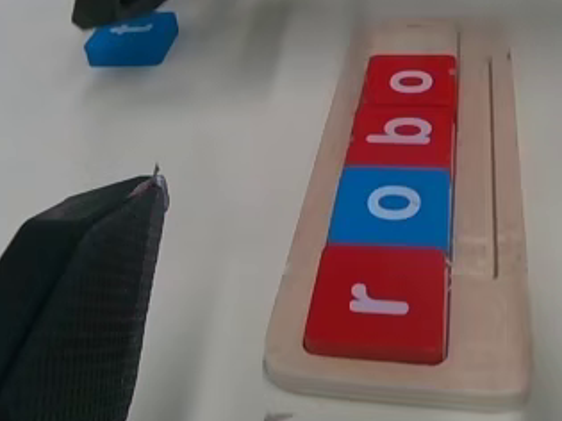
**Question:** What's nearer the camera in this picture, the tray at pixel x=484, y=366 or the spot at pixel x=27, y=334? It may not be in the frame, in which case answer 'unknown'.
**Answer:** The spot at pixel x=27, y=334.

